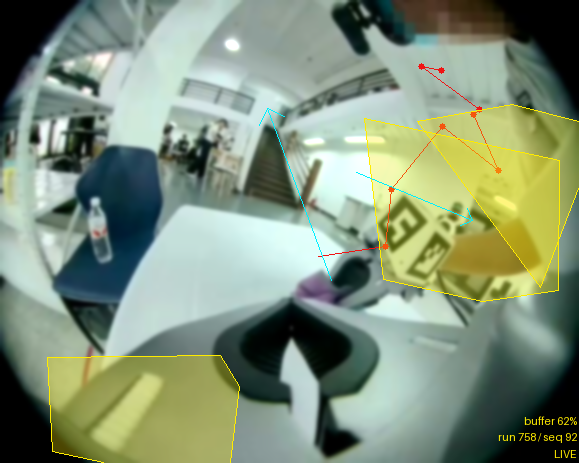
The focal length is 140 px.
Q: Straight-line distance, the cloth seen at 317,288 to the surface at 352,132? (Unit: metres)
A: 4.0 m
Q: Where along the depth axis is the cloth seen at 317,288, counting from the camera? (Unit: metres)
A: 0.2 m
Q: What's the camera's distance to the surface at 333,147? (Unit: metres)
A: 3.6 m
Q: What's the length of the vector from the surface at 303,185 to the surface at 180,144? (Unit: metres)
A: 4.0 m
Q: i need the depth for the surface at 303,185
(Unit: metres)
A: 3.2 m
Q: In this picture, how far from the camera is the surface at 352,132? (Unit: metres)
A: 2.8 m
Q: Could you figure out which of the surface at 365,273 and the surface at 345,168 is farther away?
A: The surface at 345,168
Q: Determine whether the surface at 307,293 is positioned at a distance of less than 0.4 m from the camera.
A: Yes
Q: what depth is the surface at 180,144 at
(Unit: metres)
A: 3.1 m
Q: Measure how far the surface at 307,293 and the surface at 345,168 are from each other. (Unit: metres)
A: 3.8 m
